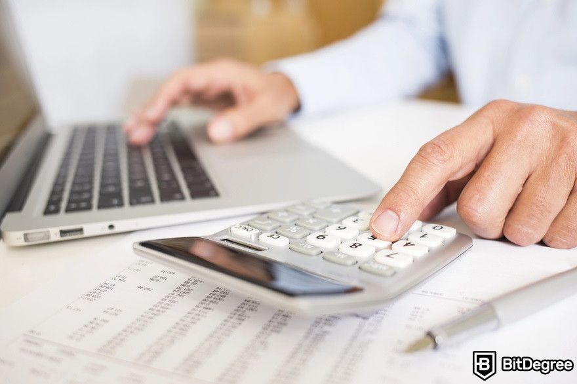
Operator: Tell me how far into the scene the laptop keyboard seen at (133, 173) sits, measured from the camera. Measure in inches. Just the number.
Robot: 19.3
Operator: Camera-to-calculator seen at (312, 257) range (inches)? Just the number.
Robot: 13.8
Operator: Of the numeric key seen at (393, 258) and the shirt cuff, is the latter farther from the camera?
Robot: Yes
Operator: Please tell me the depth of point (52, 217) as seen from the camera. Measure in inches. Just the number.
Robot: 16.2
Operator: Check which of point (109, 8) and point (568, 158) is farther from the camera.
Robot: point (109, 8)
